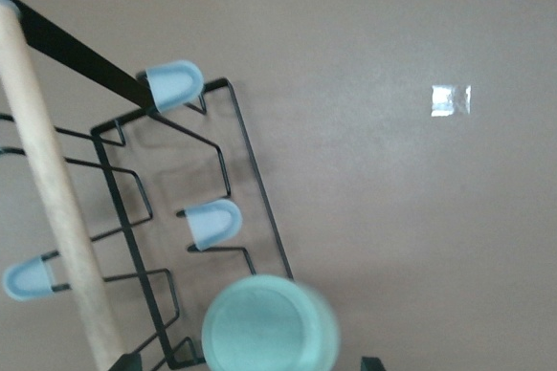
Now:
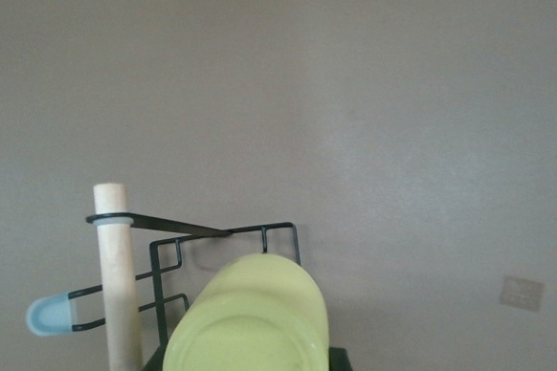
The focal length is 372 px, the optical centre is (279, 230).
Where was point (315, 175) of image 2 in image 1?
[239, 27]
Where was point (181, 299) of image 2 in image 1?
[135, 182]
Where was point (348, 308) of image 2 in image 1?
[296, 152]
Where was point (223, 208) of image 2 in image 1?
hidden
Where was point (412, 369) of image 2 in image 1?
[366, 197]
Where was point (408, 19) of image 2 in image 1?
out of view
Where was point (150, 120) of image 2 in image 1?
[62, 7]
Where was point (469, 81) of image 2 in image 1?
out of view
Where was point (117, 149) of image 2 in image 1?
hidden
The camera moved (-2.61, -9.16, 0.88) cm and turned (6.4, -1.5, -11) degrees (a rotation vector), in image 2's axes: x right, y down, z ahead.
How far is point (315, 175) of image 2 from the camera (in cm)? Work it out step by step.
Match in image 1: (239, 27)
Lens distortion: small
With the camera's turn undone = (239, 27) rotated by (-6.4, 1.5, 11) degrees = (284, 75)
Parallax in y = 75 - 175 = -100 px
Pixels from centre = 75 - 230 = -155 px
Depth = (focal length * move down - pixels from centre * move ahead) / parallax = (372 * (-9.16) - (-155) * 0.88) / (-100) = (-3407.52 - (-136.4)) / (-100) = -3271.12 / (-100) = 32.7 cm
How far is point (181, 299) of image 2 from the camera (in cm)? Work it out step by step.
Match in image 1: (135, 182)
Lens distortion: small
With the camera's turn undone = (135, 182) rotated by (-6.4, 1.5, 11) degrees = (155, 199)
Parallax in y = 199 - 299 = -100 px
Pixels from centre = 199 - 230 = -31 px
Depth = (focal length * move down - pixels from centre * move ahead) / parallax = (372 * (-9.16) - (-31) * 0.88) / (-100) = (-3407.52 - (-27.28)) / (-100) = -3380.24 / (-100) = 33.8 cm
